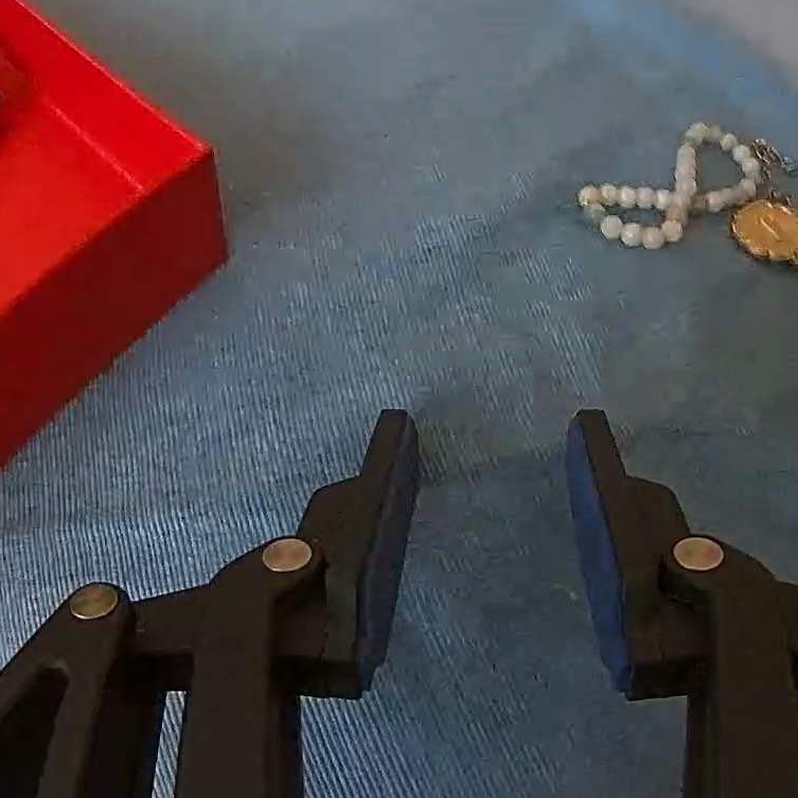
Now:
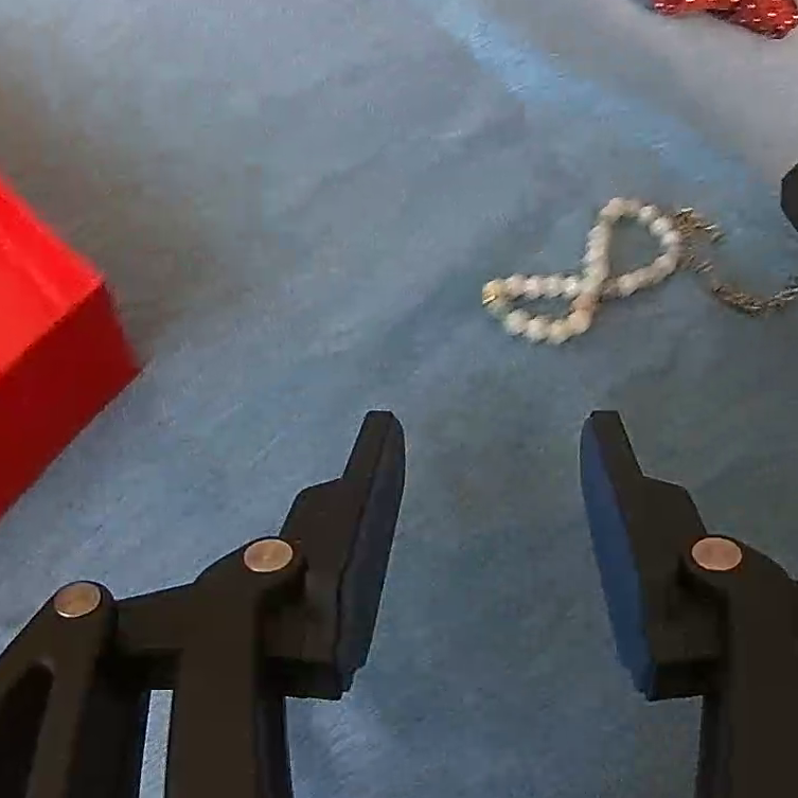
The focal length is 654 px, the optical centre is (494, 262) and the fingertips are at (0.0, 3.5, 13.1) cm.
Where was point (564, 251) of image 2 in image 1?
[653, 167]
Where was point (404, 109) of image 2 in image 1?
[485, 33]
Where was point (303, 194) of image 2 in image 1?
[391, 101]
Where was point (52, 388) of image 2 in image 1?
[141, 261]
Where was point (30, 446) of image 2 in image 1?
[109, 325]
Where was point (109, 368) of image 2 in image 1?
[202, 247]
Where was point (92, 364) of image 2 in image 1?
[183, 241]
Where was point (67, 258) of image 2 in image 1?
[168, 128]
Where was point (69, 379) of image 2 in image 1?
[158, 255]
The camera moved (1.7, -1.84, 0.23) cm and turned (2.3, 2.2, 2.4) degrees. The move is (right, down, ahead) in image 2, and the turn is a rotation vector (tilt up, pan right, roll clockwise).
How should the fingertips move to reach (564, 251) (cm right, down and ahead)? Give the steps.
In image 1: (653, 167)
Lens distortion: small
With the camera's turn undone = (653, 167) rotated by (-2.3, -2.2, -2.4) degrees = (622, 188)
Shift in y = 188 - 251 = -63 px
Pixels from centre = 188 - 262 = -74 px
Depth = (focal length · move down - pixels from centre · move ahead) / shift = (654 · (-1.84) - (-74) · 0.23) / (-63) = (-1203.36 - (-17.02)) / (-63) = -1186.34 / (-63) = 18.8 cm
Right of the camera = (x - centre x) · depth / focal length = (564 - 494) · 18.8 / 654 = 2.0 cm
Down from the camera = (y - centre y) · depth / focal length = (251 - 262) · 18.8 / 654 = -0.3 cm
Offset = (right, down, depth) - fingertips = (2.0, -0.3, 18.8) - (0.0, 3.5, 13.1) = (2.0, -3.8, 5.7) cm
Would the fingertips close on that exact spot? no
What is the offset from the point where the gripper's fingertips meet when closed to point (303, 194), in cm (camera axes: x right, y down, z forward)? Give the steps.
In image 1: (391, 101)
Lens distortion: small
With the camera's turn undone = (391, 101) rotated by (-2.3, -2.2, -2.4) degrees = (360, 133)
Shift in y = 133 - 194 = -61 px
Pixels from centre = 133 - 262 = -129 px
Depth = (focal length · move down - pixels from centre · move ahead) / shift = (654 · (-1.84) - (-129) · 0.23) / (-61) = (-1203.36 - (-29.67)) / (-61) = -1173.69 / (-61) = 19.2 cm
Right of the camera ≈ -5.8 cm
Down from the camera ≈ -2.1 cm
Offset = (right, down, depth) - fingertips = (-5.8, -2.1, 19.2) - (0.0, 3.5, 13.1) = (-5.8, -5.6, 6.1) cm
Would the fingertips close on that exact spot? no
